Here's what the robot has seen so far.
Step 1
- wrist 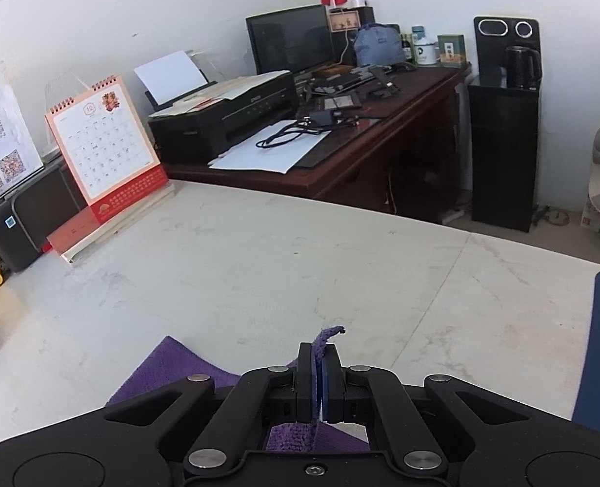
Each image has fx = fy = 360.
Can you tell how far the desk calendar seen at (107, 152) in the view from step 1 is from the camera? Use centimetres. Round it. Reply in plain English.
62cm or so.
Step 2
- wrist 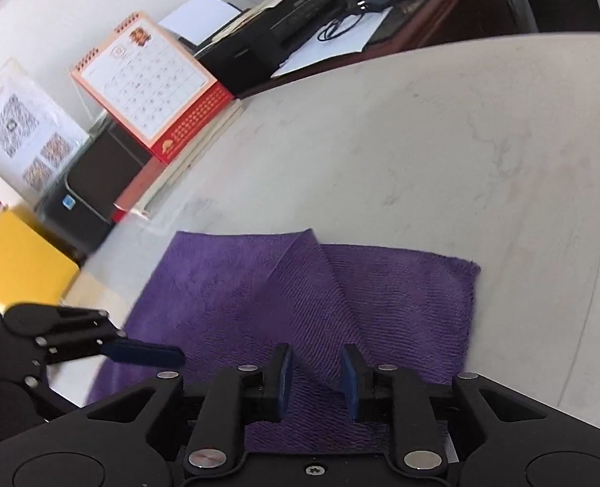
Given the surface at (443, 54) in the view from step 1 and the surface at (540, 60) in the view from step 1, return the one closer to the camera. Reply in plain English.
The surface at (540, 60) in the view from step 1 is closer to the camera.
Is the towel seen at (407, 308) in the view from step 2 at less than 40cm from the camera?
yep
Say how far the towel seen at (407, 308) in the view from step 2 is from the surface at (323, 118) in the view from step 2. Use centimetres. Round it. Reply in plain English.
approx 28cm
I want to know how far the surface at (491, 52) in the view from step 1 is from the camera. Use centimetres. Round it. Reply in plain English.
Its depth is about 130cm.
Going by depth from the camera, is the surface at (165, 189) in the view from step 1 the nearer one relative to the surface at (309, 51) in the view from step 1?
yep
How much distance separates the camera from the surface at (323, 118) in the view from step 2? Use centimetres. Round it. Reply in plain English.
Roughly 40cm.
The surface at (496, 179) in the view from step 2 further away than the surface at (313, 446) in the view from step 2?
yep
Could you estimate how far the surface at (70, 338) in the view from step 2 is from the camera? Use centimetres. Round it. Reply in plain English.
21cm, roughly.
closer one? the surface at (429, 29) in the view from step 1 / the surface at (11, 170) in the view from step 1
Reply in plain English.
It's the surface at (11, 170) in the view from step 1.
